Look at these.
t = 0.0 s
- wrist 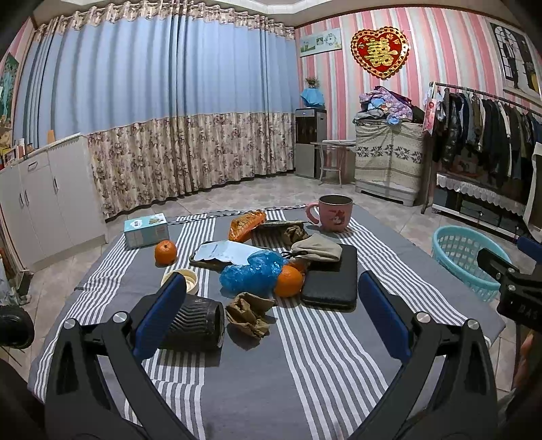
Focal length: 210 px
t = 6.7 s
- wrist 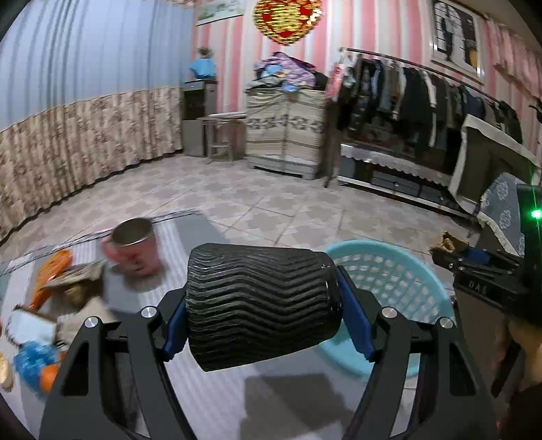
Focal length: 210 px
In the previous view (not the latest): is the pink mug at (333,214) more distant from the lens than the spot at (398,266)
yep
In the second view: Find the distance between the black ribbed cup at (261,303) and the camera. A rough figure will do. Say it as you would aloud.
three inches
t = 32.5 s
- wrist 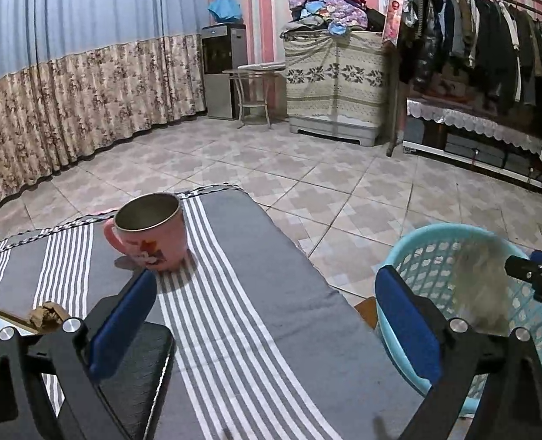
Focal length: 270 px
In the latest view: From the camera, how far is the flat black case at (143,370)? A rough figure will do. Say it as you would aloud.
seven inches
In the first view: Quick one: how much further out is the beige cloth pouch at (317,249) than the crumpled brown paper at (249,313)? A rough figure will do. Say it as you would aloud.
four inches
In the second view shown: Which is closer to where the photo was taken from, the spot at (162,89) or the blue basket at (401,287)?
the blue basket at (401,287)
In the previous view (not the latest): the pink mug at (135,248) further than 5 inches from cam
yep
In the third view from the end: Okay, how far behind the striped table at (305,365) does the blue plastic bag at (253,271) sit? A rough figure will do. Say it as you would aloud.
four inches
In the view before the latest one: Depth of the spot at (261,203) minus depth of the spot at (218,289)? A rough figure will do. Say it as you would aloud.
fifty-eight inches
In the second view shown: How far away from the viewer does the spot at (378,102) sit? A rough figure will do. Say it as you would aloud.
fifty-three inches
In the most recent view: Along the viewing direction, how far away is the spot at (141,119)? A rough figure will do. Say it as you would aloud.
ninety inches
